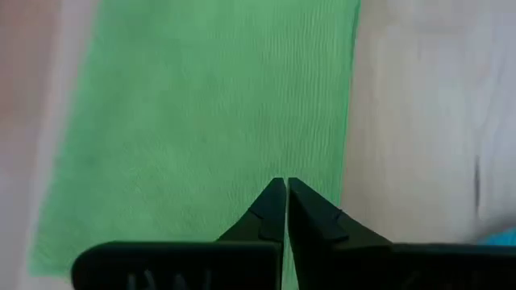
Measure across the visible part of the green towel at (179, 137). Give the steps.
Physical size ~ 16.5 cm
Edges: (65, 137), (344, 137)
Size in the image = 344 - 65 = 279 px
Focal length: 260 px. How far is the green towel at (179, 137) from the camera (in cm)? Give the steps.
Distance from the camera = focal length * physical size / size in the image = 260 * 16.5 / 279 = 15.4 cm
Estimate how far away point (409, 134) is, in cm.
14.7
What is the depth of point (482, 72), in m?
0.151
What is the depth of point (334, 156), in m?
0.147
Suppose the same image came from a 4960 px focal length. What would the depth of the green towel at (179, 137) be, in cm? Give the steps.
Distance from the camera = focal length * physical size / size in the image = 4960 * 16.5 / 279 = 293.3 cm
